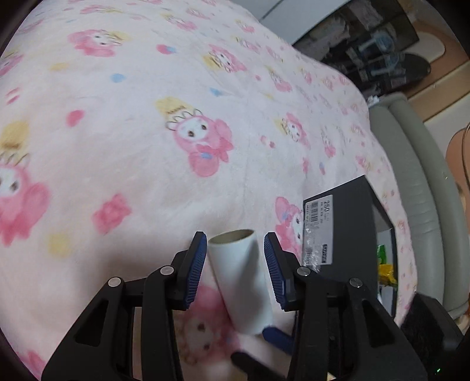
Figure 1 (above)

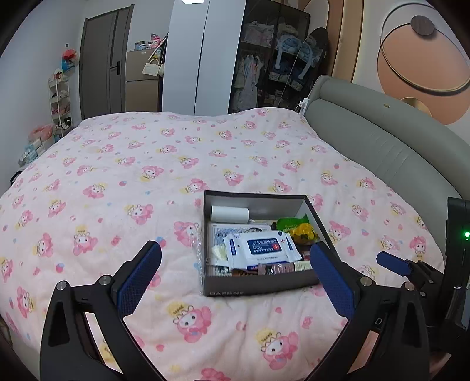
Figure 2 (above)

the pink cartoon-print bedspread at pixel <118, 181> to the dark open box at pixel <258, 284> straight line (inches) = 22.5
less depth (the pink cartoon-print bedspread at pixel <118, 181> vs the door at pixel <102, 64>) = pink cartoon-print bedspread
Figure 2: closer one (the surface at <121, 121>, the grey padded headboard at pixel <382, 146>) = grey padded headboard at pixel <382, 146>
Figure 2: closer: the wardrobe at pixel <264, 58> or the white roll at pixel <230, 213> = white roll
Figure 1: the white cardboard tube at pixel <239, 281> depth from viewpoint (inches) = 5.1
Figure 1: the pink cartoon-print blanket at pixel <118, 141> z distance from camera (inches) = 4.9
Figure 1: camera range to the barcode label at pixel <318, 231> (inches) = 8.7
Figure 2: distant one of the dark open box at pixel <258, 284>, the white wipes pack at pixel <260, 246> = white wipes pack
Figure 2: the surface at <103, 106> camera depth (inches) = 78.0
